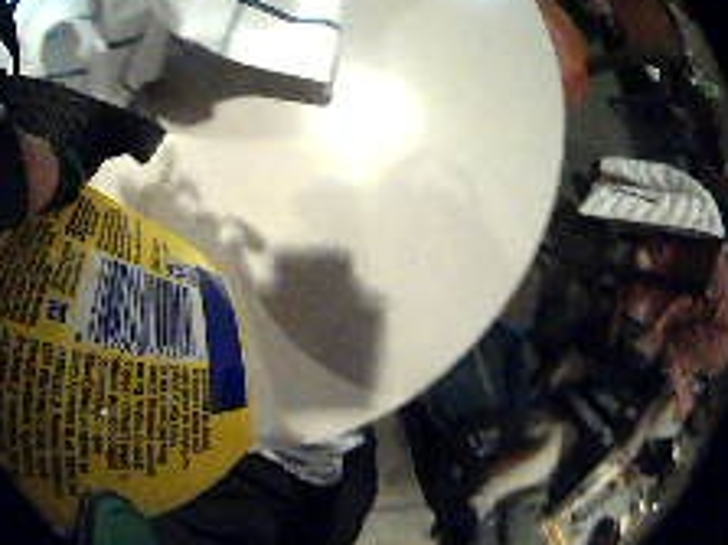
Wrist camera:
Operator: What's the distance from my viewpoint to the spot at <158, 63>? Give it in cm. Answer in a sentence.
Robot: The z-distance from the camera to the spot at <158, 63> is 7.6 cm.
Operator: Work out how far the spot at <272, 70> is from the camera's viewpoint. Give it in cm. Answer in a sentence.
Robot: The scene depth at the spot at <272, 70> is 9.1 cm.
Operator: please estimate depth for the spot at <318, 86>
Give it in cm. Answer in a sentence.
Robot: The depth of the spot at <318, 86> is 10.4 cm.
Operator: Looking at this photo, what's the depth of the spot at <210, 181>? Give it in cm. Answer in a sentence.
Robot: The estimated depth of the spot at <210, 181> from the camera is 11.9 cm.
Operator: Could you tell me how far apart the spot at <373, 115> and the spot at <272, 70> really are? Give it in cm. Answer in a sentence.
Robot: The segment joining the spot at <373, 115> and the spot at <272, 70> has a length of 5.9 cm.
